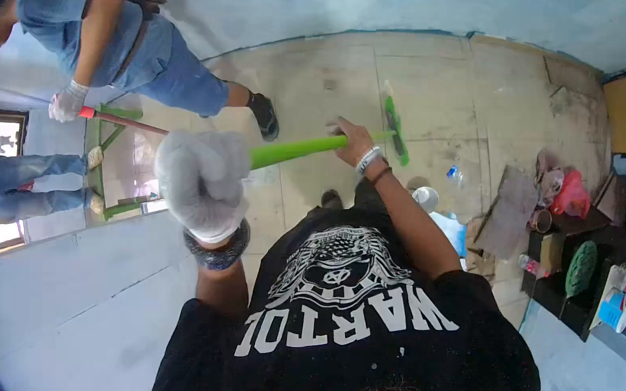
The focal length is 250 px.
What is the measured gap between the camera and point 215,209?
18.4 cm

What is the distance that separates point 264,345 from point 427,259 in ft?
0.88

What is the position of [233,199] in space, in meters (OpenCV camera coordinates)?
(-0.069, 0.003, 0.205)

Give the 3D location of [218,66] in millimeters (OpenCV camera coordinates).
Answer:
(-596, -787, 1295)

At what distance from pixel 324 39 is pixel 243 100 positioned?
617mm

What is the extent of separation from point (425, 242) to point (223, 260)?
29.9cm

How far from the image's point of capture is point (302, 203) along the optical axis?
4.449ft

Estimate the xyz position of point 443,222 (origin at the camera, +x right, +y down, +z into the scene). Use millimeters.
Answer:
(727, 156, 1239)

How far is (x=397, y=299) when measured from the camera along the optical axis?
0.739ft

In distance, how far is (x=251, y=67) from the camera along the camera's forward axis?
4.290 ft

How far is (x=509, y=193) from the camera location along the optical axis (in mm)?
1169

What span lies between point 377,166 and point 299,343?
1.145 feet

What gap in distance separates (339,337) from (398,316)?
5.7 centimetres

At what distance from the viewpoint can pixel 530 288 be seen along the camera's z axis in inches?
43.94

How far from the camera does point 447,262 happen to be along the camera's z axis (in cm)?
32.1

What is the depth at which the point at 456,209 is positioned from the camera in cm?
126.2

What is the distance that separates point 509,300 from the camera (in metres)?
1.20

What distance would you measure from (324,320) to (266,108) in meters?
1.27
